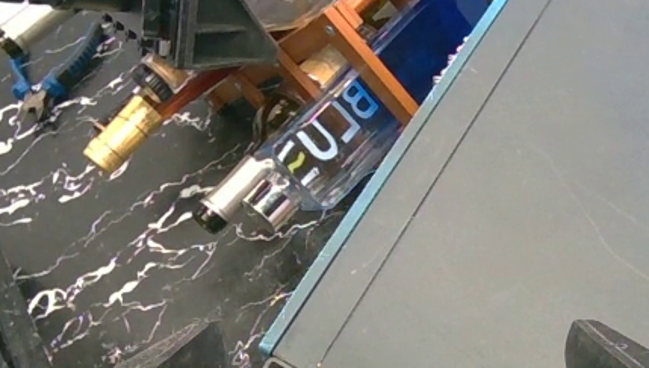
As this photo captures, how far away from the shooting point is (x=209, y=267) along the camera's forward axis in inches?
24.58

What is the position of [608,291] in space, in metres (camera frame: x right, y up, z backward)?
(0.093, -0.035, -0.203)

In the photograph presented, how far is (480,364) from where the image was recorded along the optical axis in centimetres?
19.6

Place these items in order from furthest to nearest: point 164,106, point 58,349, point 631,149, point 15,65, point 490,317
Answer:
1. point 15,65
2. point 58,349
3. point 164,106
4. point 631,149
5. point 490,317

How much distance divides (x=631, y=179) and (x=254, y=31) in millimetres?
304

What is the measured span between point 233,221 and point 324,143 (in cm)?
16.6

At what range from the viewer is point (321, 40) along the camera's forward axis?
47.6 centimetres

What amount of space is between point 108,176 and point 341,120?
0.30 metres

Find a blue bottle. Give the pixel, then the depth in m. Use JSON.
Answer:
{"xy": [344, 127], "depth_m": 0.531}

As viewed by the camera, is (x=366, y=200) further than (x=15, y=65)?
No

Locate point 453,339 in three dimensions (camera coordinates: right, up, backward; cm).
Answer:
(4.1, -4.9, -20.2)

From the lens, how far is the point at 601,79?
248mm

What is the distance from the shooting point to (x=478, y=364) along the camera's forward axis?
0.20 metres

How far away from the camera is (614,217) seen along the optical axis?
0.712 ft

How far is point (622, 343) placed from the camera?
0.11m

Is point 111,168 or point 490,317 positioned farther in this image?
point 111,168

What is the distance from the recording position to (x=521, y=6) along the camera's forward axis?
27.2 cm

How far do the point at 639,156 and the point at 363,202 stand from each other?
0.333 ft
